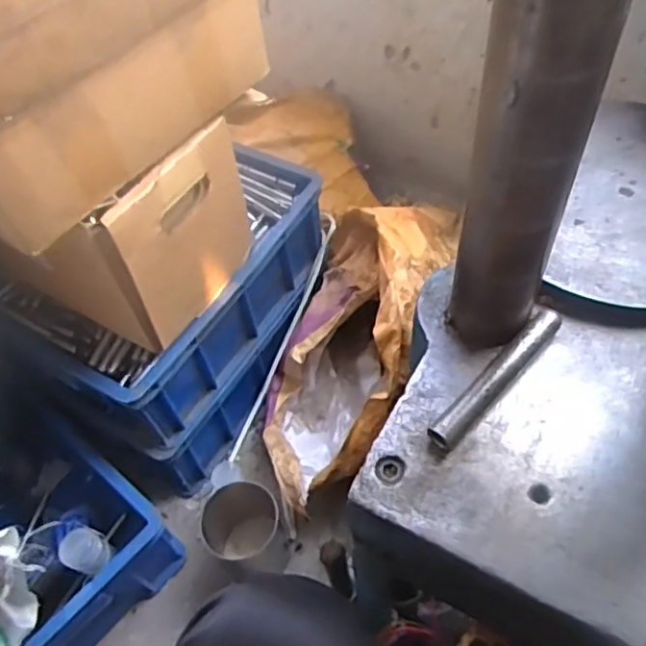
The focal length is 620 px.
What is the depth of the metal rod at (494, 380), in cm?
46.6
